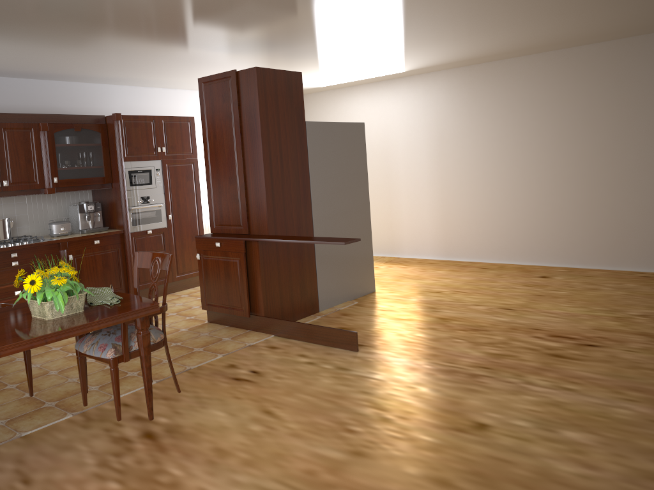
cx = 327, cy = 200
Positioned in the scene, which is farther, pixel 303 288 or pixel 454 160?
pixel 454 160

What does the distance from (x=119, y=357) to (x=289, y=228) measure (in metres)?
2.34

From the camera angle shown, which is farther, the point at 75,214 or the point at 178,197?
the point at 178,197

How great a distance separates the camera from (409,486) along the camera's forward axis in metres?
2.35

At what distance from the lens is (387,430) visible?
2.85 m

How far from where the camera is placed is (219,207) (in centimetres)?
503

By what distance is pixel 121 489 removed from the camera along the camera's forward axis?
2.48 meters

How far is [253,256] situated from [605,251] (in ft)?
13.0

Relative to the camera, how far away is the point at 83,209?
5.87m

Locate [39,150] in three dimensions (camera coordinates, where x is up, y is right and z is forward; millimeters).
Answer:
(472, -2771, 5437)

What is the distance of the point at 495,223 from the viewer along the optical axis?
696cm

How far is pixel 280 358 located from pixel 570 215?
400cm

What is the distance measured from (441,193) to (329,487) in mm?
5379

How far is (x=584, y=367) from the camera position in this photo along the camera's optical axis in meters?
3.49

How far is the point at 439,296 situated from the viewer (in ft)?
18.0

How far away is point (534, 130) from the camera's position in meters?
6.55

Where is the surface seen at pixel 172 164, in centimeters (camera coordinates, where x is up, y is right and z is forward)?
(41, -177, 648)

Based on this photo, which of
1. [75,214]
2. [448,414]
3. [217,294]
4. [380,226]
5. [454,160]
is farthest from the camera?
[380,226]

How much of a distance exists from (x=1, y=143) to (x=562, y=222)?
5871mm

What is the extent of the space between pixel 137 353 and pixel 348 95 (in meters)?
5.99

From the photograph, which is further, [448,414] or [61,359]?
[61,359]

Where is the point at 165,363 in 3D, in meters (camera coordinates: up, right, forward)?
(-1.18, -1.16, 4.08)

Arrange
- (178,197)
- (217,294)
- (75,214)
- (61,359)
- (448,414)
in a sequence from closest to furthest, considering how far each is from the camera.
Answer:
(448,414)
(61,359)
(217,294)
(75,214)
(178,197)
